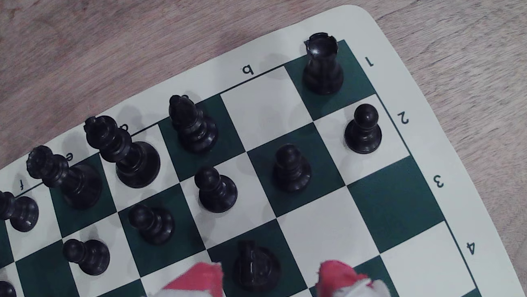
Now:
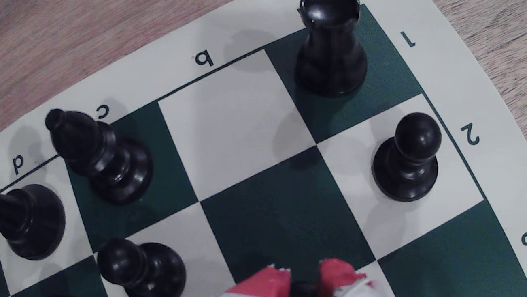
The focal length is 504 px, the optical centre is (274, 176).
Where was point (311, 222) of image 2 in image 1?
[309, 164]
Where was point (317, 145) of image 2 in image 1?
[313, 122]
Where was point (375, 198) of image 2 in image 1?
[345, 151]
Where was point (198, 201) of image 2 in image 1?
[245, 151]
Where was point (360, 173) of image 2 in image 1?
[337, 137]
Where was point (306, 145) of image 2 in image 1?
[307, 122]
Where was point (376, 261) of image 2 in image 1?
[346, 186]
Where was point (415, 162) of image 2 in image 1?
[365, 130]
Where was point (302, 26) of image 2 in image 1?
[306, 53]
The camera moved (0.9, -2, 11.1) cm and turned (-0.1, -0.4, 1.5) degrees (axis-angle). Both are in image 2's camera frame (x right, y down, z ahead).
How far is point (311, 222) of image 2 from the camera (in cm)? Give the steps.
Same point in image 1: (309, 164)
Lens distortion: small
Without the rotation = (309, 164) rotated by (0.1, 0.4, -1.5) degrees = (312, 162)
Disparity in y = 162 - 222 = -60 px
Pixels from centre = 162 - 176 = -14 px
Depth = (focal length * move down - pixels from centre * move ahead) / disparity = (504 * (-2) - (-14) * 11.1) / (-60) = (-1008 - (-155.4)) / (-60) = -852.6 / (-60) = 14.2 cm
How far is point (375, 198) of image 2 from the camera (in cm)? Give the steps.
Same point in image 1: (345, 151)
Lens distortion: small
Without the rotation = (345, 151) rotated by (0.1, 0.4, -1.5) degrees = (348, 148)
Disparity in y = 148 - 198 = -50 px
Pixels from centre = 148 - 176 = -28 px
Depth = (focal length * move down - pixels from centre * move ahead) / disparity = (504 * (-2) - (-28) * 11.1) / (-50) = (-1008 - (-310.8)) / (-50) = -697.2 / (-50) = 13.9 cm
